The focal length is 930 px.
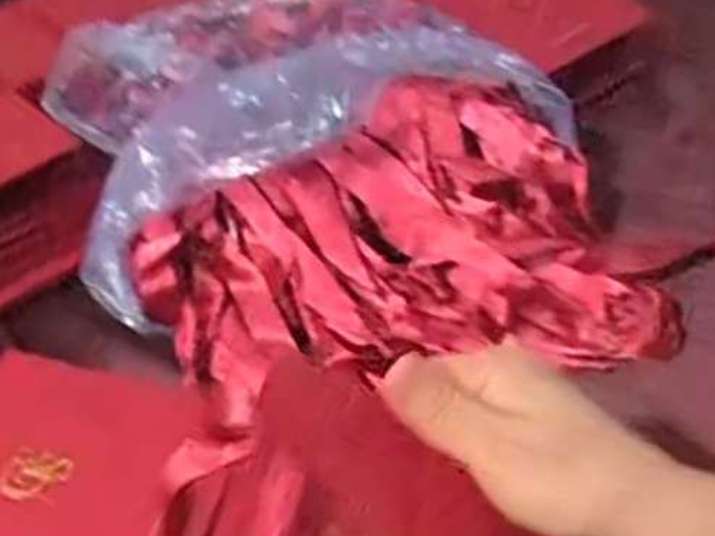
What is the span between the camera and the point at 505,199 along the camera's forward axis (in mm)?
569

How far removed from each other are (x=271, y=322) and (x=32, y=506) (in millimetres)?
172

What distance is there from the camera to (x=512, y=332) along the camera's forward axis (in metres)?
0.55

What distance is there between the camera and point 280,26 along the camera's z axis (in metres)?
0.71

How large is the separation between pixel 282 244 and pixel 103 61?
209mm

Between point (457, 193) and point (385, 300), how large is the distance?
3.32 inches

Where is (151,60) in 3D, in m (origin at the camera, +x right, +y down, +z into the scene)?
(-0.144, -0.145, 0.664)

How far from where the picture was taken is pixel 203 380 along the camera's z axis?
0.54 m

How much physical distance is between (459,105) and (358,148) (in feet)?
0.23

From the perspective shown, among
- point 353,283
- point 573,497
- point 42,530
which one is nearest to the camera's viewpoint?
point 573,497

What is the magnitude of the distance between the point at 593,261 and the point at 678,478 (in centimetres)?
25.6

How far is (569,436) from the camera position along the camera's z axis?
0.33 metres

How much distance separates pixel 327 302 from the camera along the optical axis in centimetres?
55.0

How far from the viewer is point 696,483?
0.32 metres

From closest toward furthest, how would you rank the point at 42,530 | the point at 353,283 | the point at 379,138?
the point at 42,530, the point at 353,283, the point at 379,138

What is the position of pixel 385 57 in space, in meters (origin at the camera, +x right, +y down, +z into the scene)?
(0.017, -0.131, 0.582)

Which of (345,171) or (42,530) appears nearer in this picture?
(42,530)

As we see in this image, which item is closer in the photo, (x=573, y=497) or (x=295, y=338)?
(x=573, y=497)

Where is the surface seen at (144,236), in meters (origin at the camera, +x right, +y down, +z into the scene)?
(-0.128, -0.019, 0.565)

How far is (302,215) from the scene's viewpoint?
567 millimetres

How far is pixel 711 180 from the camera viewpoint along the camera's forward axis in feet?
2.24

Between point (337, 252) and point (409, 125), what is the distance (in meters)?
0.10
